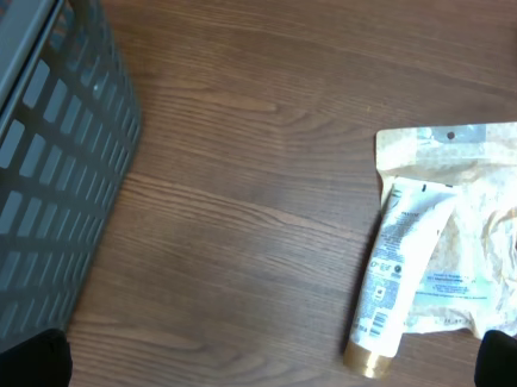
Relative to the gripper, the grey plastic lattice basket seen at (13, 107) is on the left.
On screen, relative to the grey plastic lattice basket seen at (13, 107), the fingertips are lower.
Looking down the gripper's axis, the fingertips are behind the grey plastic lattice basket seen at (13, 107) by 12.3 cm.
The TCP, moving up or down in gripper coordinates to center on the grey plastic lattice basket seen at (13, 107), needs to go 3.7 cm up.
